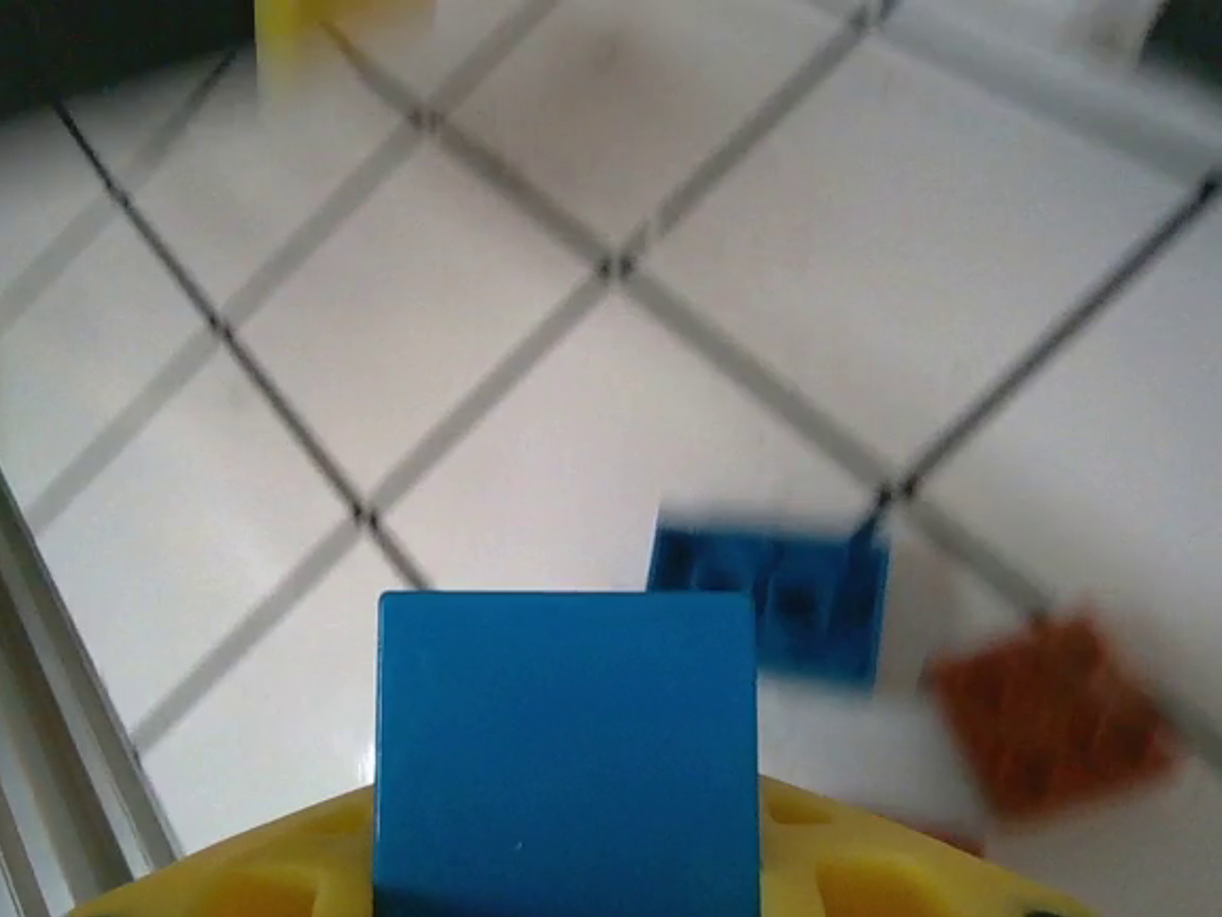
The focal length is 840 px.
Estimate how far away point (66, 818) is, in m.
0.243
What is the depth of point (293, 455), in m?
0.257
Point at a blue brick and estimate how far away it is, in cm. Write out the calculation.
Position in the image: (569, 822)
Edge pixels: (376, 806), (756, 806)
Apparent span = 756 - 376 = 380 px
Physical span ≈ 2.9 cm
Depth = focal length × physical span / apparent span = 840 × 2.9 / 380 = 6.4 cm
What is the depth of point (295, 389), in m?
0.266
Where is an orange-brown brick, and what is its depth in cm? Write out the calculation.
Position in the image: (1055, 727)
Edge pixels: (964, 751), (1135, 686)
Apparent span = √((1135 - 964)² + (751 - 686)²) = 183 px
Physical span ≈ 3.1 cm
Depth = focal length × physical span / apparent span = 840 × 3.1 / 183 = 14.2 cm
